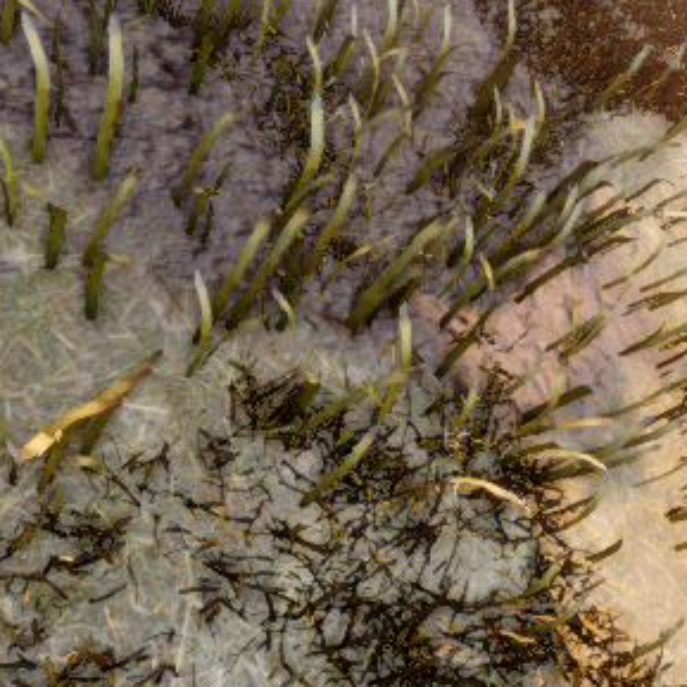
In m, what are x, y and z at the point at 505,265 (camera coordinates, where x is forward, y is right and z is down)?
(5.23, 1.15, -0.54)

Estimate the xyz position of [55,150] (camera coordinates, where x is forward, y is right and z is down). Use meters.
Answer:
(5.40, -1.76, -1.21)

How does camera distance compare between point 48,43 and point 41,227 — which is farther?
point 48,43

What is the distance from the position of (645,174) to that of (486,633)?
20.4 feet

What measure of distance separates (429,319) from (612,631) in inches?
103

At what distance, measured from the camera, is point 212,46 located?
6.18 metres

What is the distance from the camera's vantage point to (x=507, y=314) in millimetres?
6247

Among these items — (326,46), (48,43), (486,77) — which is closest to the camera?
(48,43)

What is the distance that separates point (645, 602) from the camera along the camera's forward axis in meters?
5.63

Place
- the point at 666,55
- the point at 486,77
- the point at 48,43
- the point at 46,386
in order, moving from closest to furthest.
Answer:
the point at 46,386 → the point at 48,43 → the point at 486,77 → the point at 666,55

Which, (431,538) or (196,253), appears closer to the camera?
(431,538)

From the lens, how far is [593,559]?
5154mm

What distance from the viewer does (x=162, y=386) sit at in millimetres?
4683

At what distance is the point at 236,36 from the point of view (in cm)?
679

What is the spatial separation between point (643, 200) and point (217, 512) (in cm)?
662

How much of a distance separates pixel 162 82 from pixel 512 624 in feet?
15.4

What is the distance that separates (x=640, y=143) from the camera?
896 cm

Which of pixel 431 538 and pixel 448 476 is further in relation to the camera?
pixel 448 476

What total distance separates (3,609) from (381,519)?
205 centimetres

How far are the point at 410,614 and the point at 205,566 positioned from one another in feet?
4.23

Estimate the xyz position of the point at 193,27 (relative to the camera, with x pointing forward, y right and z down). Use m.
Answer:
(6.64, -1.12, -2.52)

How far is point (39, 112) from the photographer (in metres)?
4.99

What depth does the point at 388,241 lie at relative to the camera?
20.0ft
